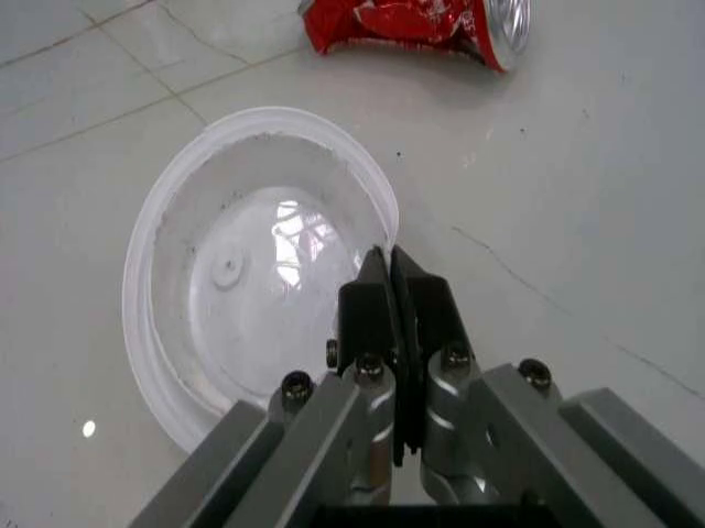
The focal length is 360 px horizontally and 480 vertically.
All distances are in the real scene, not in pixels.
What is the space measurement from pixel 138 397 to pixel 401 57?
0.191 meters

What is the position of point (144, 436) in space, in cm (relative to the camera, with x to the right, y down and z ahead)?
(-7.7, 4.9, 13.3)

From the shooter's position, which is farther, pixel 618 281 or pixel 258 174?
pixel 258 174

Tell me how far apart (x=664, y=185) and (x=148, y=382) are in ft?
0.732

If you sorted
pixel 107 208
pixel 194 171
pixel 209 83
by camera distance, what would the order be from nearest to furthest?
1. pixel 194 171
2. pixel 107 208
3. pixel 209 83

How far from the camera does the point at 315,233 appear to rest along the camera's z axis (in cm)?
16.3

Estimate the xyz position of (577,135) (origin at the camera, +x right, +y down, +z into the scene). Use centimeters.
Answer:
(10.9, -4.6, 16.9)

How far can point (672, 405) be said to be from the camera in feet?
0.375

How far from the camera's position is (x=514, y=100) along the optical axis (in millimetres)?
186

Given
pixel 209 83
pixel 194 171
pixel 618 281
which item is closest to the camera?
pixel 618 281

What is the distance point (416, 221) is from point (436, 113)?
0.056 metres

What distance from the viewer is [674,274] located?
0.133 metres

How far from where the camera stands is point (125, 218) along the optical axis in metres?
0.185

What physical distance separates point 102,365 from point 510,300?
16.7 centimetres

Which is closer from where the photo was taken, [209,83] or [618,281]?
[618,281]

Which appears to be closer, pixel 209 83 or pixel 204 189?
pixel 204 189

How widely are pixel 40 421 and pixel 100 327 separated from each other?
0.034m

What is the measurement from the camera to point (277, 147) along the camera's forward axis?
0.166 metres

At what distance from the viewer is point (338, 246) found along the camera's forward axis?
6.28 inches

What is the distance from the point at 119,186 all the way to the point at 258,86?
90 mm

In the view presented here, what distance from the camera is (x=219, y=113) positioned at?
21.3cm

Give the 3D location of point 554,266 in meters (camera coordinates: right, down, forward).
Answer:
(0.082, 0.001, 0.141)

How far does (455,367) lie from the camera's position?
9.2cm
